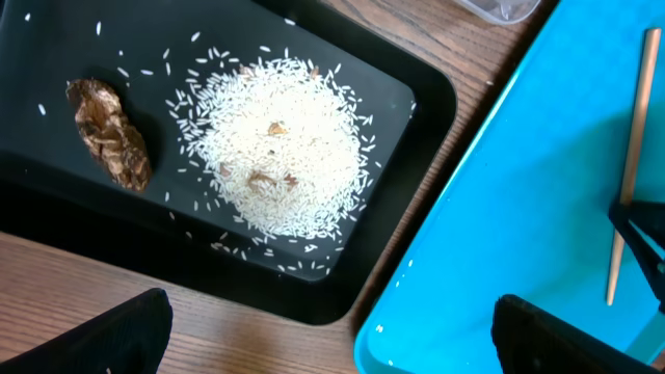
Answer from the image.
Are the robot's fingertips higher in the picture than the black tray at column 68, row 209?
no
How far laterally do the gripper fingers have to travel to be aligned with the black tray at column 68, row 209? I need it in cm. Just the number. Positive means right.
-17.3
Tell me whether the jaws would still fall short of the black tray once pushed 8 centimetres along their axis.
yes
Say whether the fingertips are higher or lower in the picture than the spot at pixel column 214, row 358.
higher
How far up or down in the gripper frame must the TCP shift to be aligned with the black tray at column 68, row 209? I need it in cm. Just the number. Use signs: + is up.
-3.6
